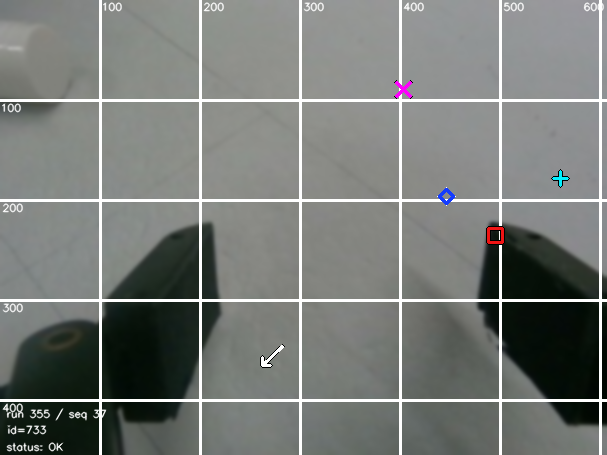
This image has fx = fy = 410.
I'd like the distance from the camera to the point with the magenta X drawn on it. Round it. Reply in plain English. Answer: Somewhere near 16 cm.
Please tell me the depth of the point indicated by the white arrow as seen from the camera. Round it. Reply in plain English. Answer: Roughly 10 cm.
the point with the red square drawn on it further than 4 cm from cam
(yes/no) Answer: yes
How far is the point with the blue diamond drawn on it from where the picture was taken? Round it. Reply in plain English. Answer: Estimated at 14 cm.
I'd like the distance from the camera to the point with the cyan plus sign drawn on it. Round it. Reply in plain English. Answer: Estimated at 14 cm.
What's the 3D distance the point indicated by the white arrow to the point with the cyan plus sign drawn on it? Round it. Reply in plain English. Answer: Best guess: 12 cm.
